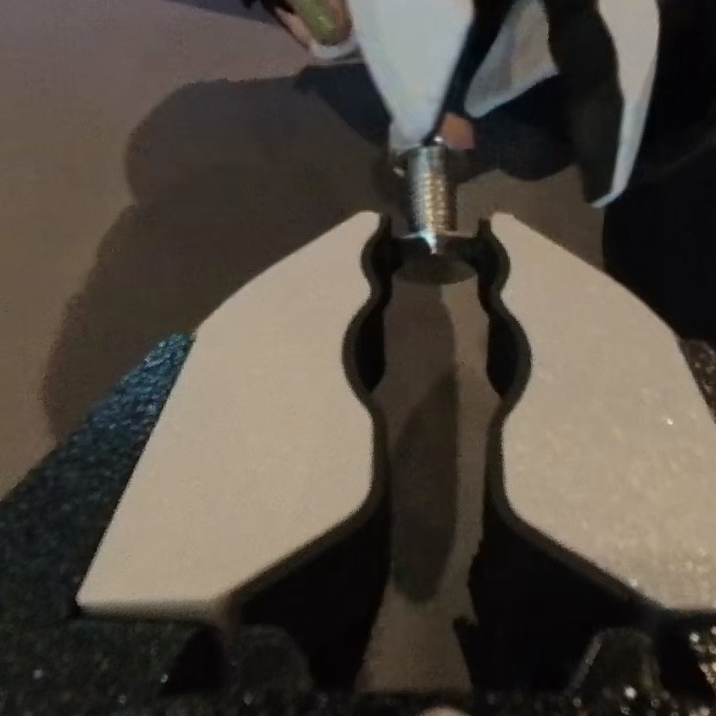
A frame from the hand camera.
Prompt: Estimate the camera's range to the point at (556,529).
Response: 2.8 inches

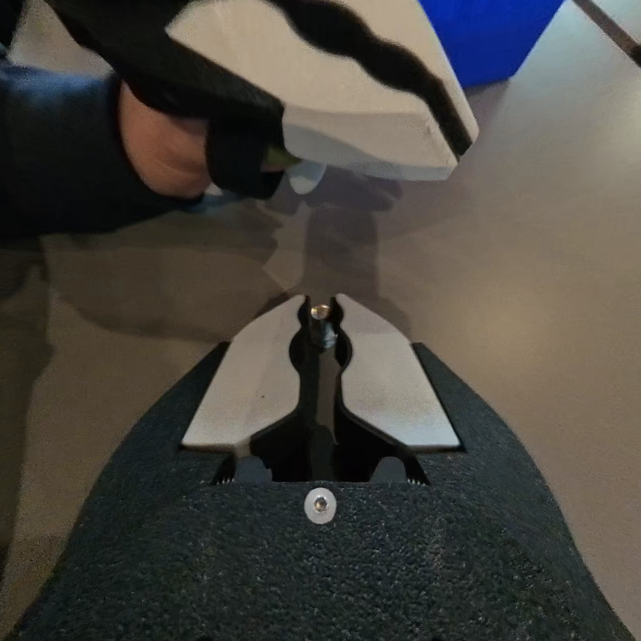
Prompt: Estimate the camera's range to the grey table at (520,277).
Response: 7.0 inches

